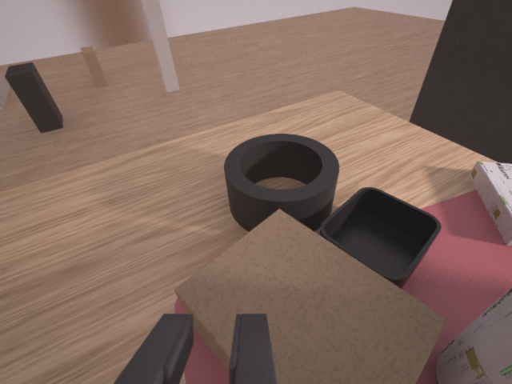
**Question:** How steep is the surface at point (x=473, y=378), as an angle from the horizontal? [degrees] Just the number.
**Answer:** 90

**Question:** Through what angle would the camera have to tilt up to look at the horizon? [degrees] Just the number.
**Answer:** 42

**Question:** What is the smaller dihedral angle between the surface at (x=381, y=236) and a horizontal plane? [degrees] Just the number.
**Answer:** 0

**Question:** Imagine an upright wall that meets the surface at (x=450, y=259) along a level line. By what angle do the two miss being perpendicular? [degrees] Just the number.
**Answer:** 0

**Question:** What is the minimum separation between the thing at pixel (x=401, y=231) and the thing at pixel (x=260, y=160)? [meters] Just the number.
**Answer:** 0.012

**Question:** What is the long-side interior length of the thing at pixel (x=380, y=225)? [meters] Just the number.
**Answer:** 0.073

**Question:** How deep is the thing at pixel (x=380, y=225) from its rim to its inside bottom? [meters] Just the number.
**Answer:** 0.029

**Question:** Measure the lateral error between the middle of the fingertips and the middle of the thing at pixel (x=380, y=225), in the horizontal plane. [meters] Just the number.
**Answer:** 0.148

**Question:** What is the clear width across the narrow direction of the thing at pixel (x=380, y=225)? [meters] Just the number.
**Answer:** 0.063

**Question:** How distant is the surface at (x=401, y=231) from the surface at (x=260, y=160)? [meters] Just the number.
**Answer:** 0.151

